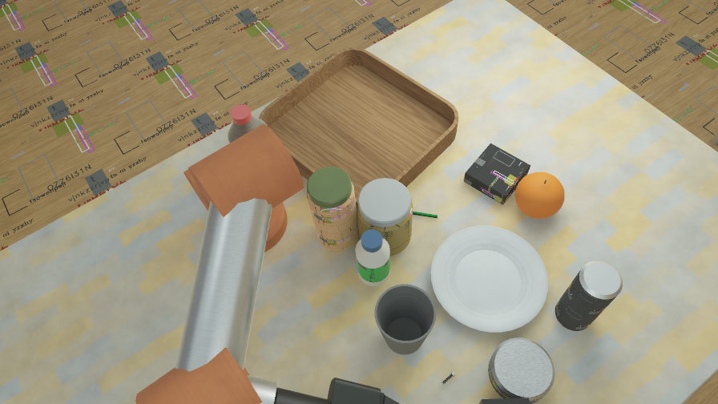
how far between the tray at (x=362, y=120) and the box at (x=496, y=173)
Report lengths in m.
Roughly 0.270 m in a straight line.

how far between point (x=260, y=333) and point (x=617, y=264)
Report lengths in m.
Roughly 0.559 m in a straight line.

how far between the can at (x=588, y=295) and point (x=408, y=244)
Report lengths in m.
Roughly 0.285 m in a straight line.

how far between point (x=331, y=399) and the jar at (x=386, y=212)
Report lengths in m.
Roughly 0.281 m in a straight line.

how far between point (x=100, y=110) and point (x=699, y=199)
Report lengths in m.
Roughly 1.818 m in a straight line.

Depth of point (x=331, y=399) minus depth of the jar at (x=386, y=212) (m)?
That's about -0.175 m.

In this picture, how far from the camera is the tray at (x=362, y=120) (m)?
That's 1.013 m.

